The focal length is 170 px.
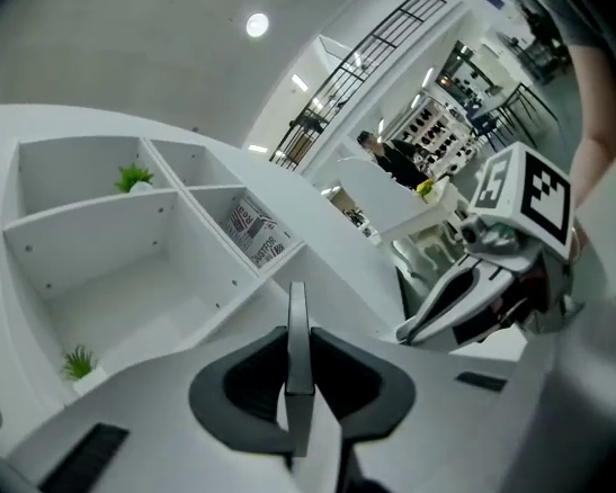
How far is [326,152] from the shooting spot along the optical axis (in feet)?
13.097

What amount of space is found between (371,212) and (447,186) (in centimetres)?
84.1

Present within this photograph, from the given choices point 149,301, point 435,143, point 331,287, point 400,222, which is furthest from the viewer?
point 435,143

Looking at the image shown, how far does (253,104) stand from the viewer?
3716mm

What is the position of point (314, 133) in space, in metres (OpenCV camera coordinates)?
(0.217, -3.119, 4.166)

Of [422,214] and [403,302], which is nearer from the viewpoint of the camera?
[422,214]

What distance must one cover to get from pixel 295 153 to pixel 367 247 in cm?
375.8

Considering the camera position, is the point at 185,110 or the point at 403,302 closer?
the point at 403,302

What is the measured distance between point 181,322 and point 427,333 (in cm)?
53.5

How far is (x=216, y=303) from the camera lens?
43.1 cm

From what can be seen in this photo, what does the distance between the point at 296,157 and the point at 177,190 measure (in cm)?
486.8

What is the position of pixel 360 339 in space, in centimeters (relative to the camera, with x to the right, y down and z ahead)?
(3.0, 5.2, 8.7)

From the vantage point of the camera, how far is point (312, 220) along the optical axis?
1.516 meters

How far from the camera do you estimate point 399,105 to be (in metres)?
3.767

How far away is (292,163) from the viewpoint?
183.81 inches

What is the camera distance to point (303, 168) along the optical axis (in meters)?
4.273

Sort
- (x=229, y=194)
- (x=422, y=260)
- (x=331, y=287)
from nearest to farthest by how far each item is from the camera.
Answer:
(x=229, y=194), (x=331, y=287), (x=422, y=260)

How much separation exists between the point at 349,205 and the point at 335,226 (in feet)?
14.466

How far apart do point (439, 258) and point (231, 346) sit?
7.461 feet

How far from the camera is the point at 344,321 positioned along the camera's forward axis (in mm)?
689

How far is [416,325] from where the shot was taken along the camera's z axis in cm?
14.1

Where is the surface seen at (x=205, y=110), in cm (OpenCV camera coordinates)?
(-252.3, -342.1, 313.2)

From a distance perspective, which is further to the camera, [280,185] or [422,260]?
[422,260]
